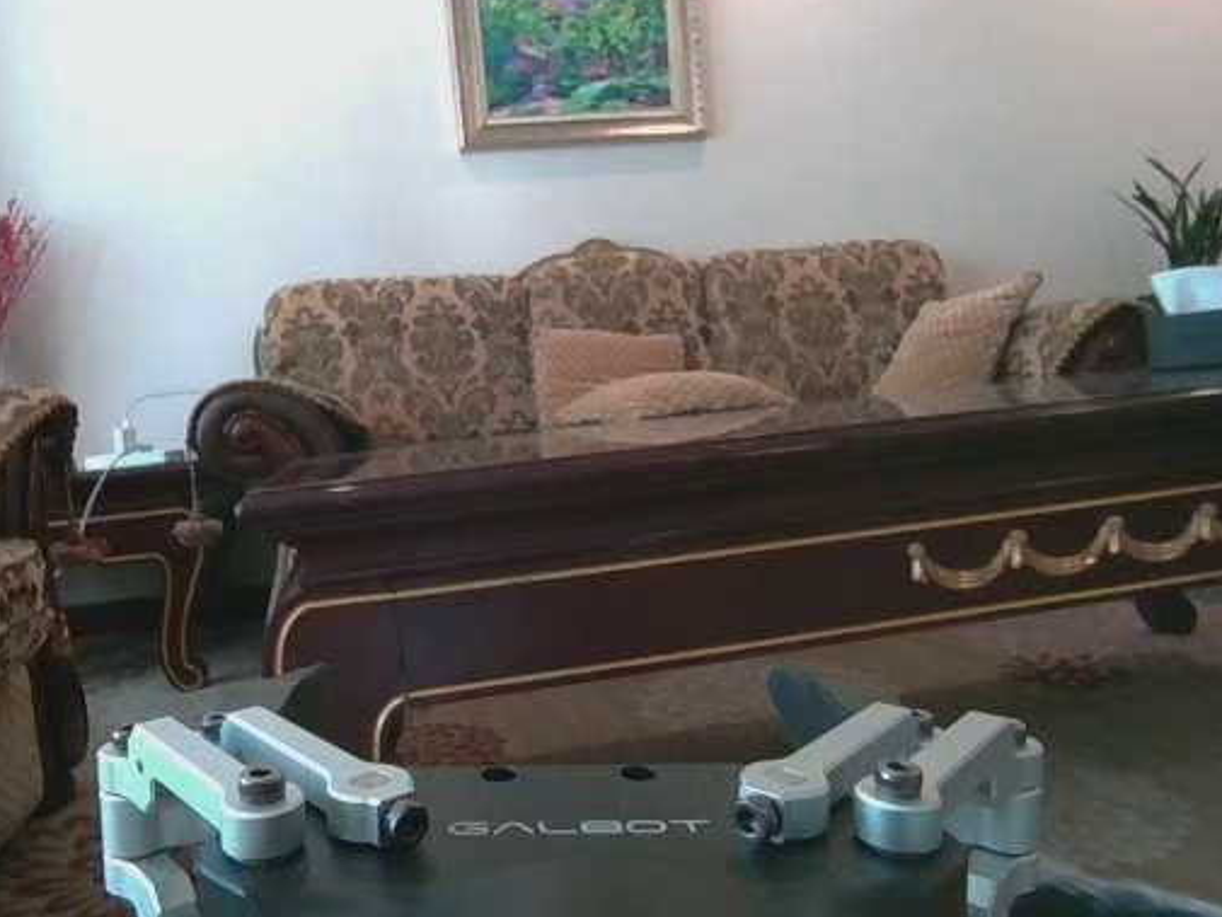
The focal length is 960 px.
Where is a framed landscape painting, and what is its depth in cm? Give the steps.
Pixel: (572, 22)
Edge pixels: (454, 43), (698, 28)
Span in the image = √((698 - 454)² + (43 - 28)²) = 244 px
Actual span ≈ 79.1 cm
Distance from the camera = focal length · actual span / span in the image = 960 · 79.1 / 244 = 311.2 cm
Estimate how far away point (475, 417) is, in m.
2.639
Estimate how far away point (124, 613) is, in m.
2.796
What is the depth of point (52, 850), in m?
1.341
